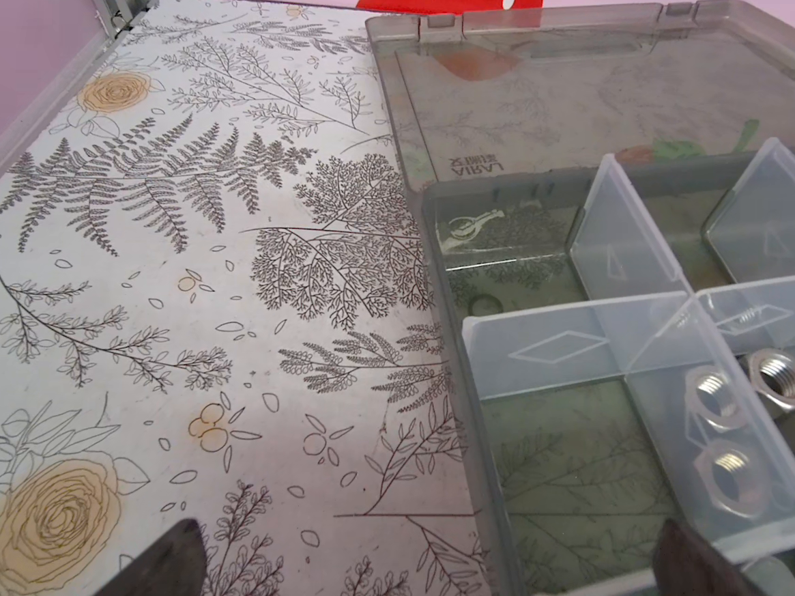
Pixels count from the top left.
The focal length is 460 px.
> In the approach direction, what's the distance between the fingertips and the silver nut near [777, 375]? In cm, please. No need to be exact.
8 centimeters.
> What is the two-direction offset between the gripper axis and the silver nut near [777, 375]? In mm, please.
Right by 129 millimeters, then down by 22 millimeters.
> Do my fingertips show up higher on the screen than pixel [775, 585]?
Yes.
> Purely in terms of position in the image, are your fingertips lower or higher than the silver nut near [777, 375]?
Lower.
